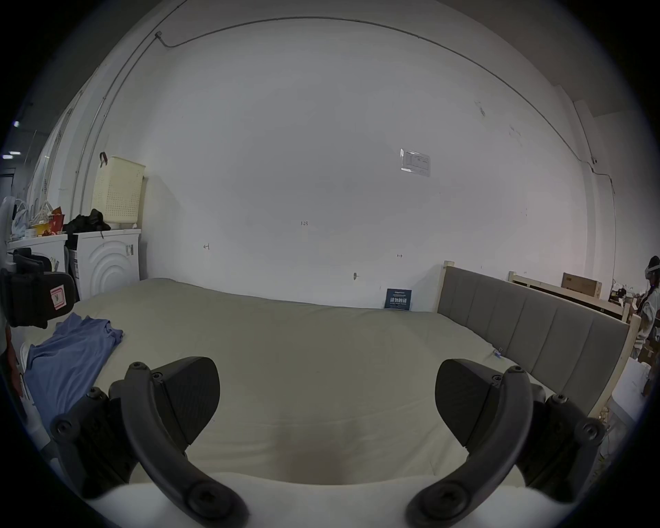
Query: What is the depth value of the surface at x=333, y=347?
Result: Close to 657mm.
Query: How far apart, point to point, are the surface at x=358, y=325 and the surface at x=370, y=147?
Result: 1042mm
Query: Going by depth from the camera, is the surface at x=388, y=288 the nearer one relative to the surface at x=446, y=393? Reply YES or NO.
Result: NO
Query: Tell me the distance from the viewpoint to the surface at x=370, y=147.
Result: The surface at x=370, y=147 sits about 1075mm away.
